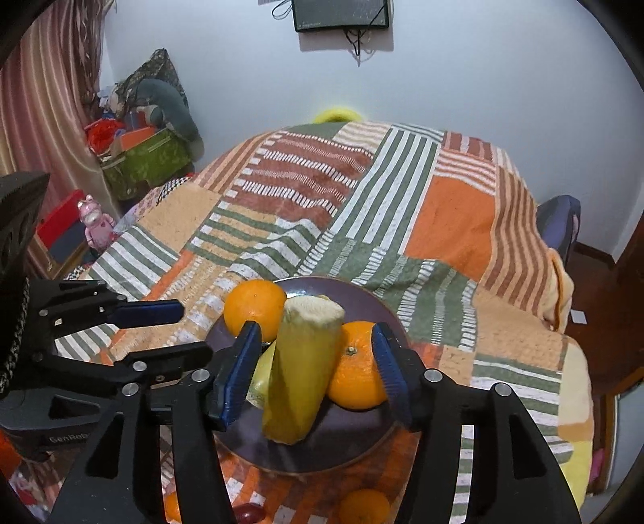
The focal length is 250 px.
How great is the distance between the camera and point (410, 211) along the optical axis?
32.1 cm

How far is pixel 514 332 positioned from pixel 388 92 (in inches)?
42.61

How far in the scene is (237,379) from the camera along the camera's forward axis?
79 mm

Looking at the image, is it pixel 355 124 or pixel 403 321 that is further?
pixel 355 124

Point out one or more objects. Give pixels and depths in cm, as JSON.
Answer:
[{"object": "dark plate", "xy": [362, 438], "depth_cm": 15.0}, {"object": "striped blanket", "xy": [402, 210], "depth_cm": 32.5}]

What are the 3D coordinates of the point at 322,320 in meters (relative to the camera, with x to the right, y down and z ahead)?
(0.004, 0.030, 0.139)

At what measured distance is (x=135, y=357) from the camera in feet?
0.313

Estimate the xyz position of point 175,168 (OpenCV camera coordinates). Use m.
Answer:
(-0.851, -0.606, 1.272)

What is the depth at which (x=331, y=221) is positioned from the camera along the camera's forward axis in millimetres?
337

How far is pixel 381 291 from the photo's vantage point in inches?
10.40

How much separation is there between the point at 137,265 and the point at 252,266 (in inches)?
7.85

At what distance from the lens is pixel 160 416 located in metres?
0.060

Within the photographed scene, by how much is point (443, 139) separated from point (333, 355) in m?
0.477

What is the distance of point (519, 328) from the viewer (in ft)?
0.619

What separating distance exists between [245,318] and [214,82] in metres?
1.401

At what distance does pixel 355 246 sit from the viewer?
0.311 metres

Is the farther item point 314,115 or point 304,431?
point 314,115

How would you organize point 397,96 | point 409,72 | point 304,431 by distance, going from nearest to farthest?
1. point 304,431
2. point 409,72
3. point 397,96
